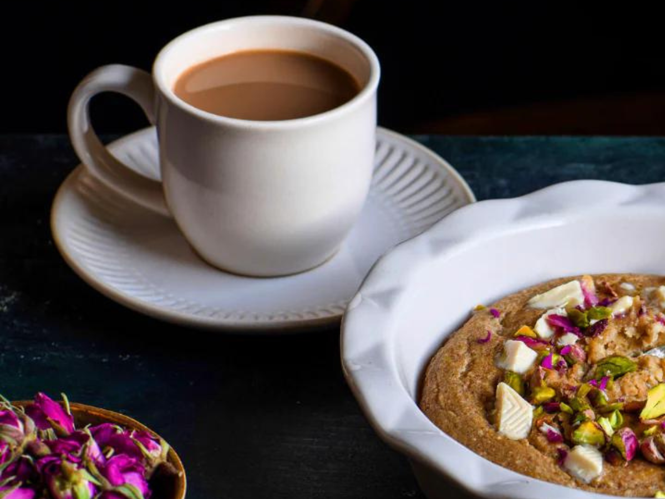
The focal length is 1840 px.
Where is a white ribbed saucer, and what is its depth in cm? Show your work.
Pixel: (219, 296)
Opposite edges: (67, 260), (474, 200)
Size in pixels = √((474 − 67)² + (260 − 200)²) = 411 px
True size ≈ 15.1 cm
Depth = focal length × true size ÷ size in pixels = 1840 × 15.1 ÷ 411 = 67.6 cm
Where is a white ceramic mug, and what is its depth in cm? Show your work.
Pixel: (244, 160)
Opposite edges: (71, 109), (367, 181)
Size in pixels = √((367 − 71)² + (181 − 109)²) = 305 px
True size ≈ 10.8 cm
Depth = focal length × true size ÷ size in pixels = 1840 × 10.8 ÷ 305 = 65.2 cm
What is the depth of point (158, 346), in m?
0.64
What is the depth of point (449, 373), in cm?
58.3
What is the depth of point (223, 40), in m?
0.67
